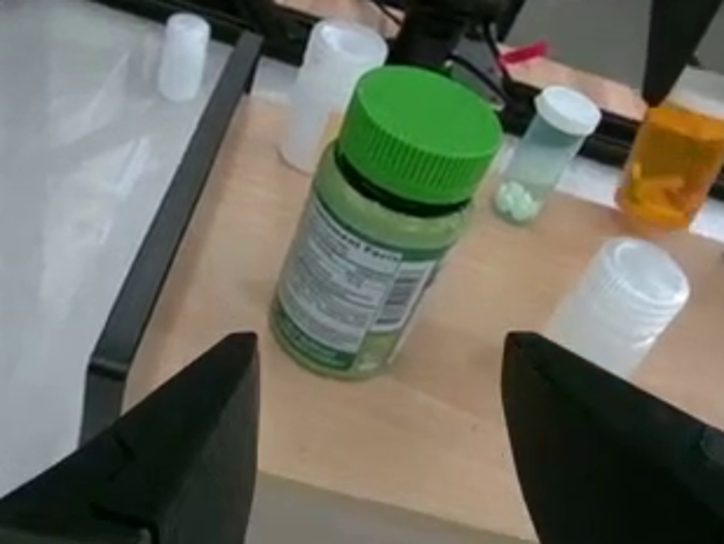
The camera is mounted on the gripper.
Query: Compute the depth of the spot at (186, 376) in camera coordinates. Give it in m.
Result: I'd estimate 0.089 meters.
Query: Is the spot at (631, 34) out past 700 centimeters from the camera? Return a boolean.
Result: false
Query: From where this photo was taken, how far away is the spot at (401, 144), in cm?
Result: About 19.6 centimeters.
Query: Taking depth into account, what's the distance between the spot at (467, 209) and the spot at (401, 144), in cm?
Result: It comes to 3.6 centimeters.
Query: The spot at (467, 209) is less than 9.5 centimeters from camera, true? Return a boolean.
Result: false
